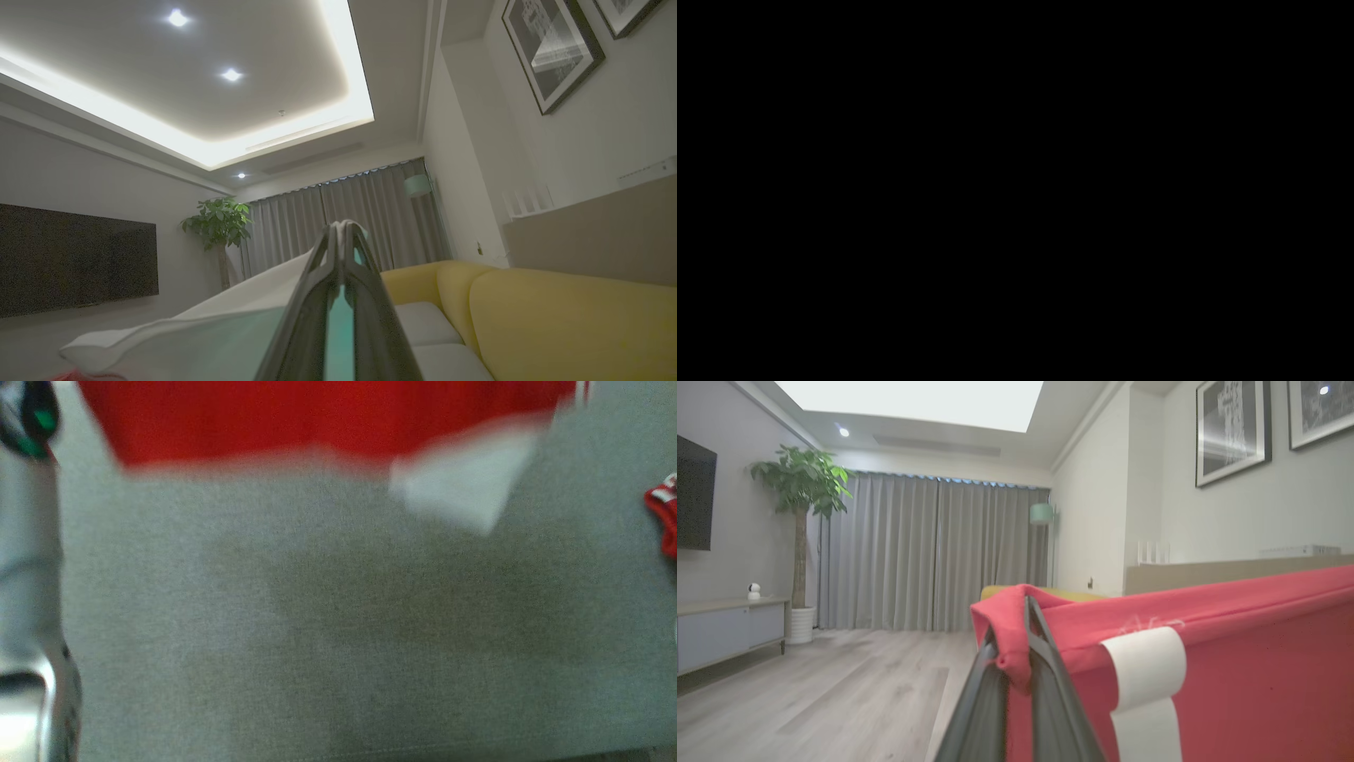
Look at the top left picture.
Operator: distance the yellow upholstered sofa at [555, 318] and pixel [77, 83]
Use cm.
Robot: ~323.6 cm
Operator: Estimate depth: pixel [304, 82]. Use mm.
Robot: ~2426 mm
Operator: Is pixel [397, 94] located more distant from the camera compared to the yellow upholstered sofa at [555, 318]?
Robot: yes
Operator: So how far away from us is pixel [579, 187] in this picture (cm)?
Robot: ~113.3 cm
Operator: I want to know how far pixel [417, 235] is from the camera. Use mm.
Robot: ~3427 mm
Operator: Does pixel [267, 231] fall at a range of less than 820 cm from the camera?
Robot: yes
